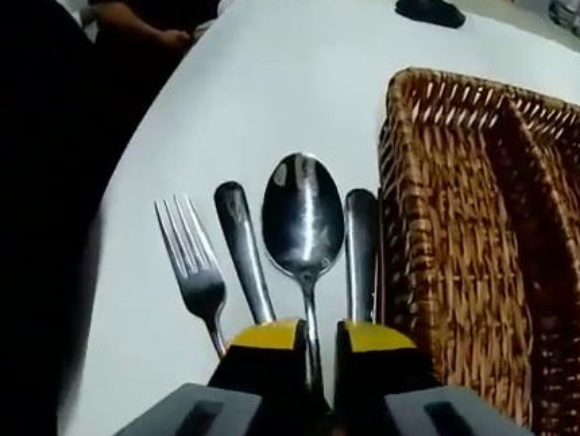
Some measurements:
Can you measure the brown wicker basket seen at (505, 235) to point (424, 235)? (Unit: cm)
About 8.8 cm.
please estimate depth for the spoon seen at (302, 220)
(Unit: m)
About 0.139 m.
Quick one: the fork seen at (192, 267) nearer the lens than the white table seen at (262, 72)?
Yes.
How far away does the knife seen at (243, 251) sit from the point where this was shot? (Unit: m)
About 0.155 m.
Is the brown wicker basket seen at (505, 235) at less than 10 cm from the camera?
No.
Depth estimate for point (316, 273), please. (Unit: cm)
About 13.9 cm.
